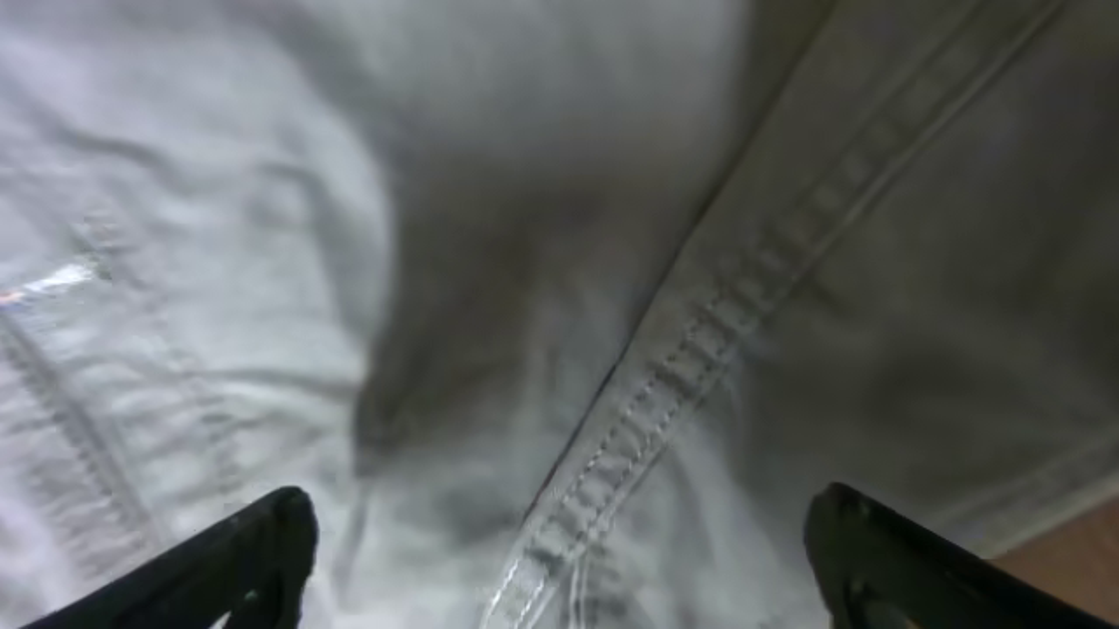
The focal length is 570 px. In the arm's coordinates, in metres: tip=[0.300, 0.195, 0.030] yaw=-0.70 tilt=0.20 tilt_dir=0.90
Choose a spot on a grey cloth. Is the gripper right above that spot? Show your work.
Grey cloth: at (553, 273)
Where the gripper would land: (562, 435)
Offset right in the picture ≈ -0.002 m
Offset up in the picture ≈ 0.036 m
Picture right, in the arm's axes = (cos(yaw), sin(yaw)) = (cos(-0.70), sin(-0.70)) = (0.765, -0.644)
Picture up, in the arm's axes = (-sin(yaw), cos(yaw)) = (0.644, 0.765)
Move = offset right × picture right + offset up × picture up = -0.002 × (0.765, -0.644) + 0.036 × (0.644, 0.765) = (0.022, 0.029) m
Goal = tip + move = (0.300, 0.195) + (0.022, 0.029) = (0.322, 0.224) m
Distance to move = √(0.022² + 0.029²) = 0.036 m
Lined up (within 0.02 m)? 0.036 ≥ 0.02, so no
